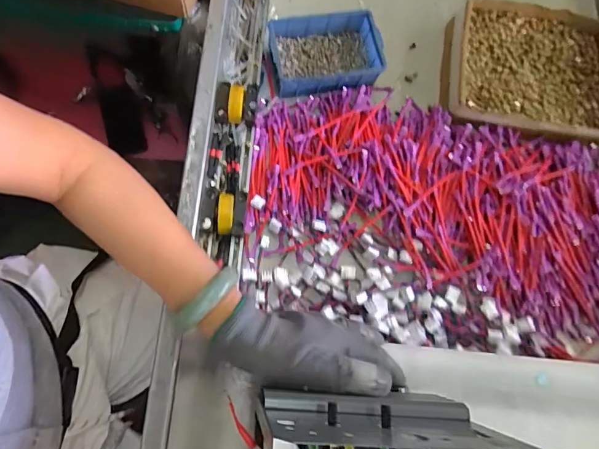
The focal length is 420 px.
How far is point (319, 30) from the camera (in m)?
0.559
